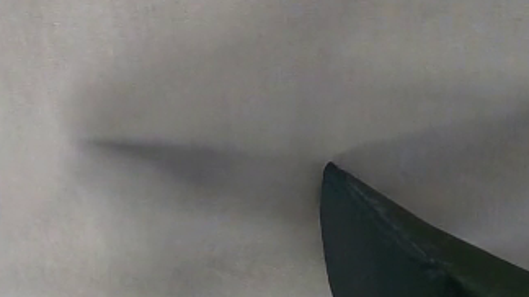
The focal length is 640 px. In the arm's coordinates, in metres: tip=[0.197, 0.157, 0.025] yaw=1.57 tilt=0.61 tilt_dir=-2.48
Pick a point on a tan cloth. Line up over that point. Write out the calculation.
Tan cloth: pixel (155, 111)
Spot straight below the gripper: (185, 152)
Gap right in the picture: about -0.008 m
Gap up in the picture: about 0.010 m
Picture right, in the arm's axes = (cos(yaw), sin(yaw)) = (cos(1.57), sin(1.57)) = (0.001, 1.000)
Picture up, in the arm's axes = (-sin(yaw), cos(yaw)) = (-1.000, 0.001)
Move = gap right * picture right + gap up * picture up = -0.008 * (0.001, 1.000) + 0.010 * (-1.000, 0.001) = (-0.010, -0.008) m
Target = tip + move = (0.197, 0.157) + (-0.010, -0.008) = (0.187, 0.149) m
Length of the move = sqrt((-0.010)^2 + (-0.008)^2) = 0.013 m
Lined up to begin with (within 0.02 m)? 0.013 < 0.02, so yes
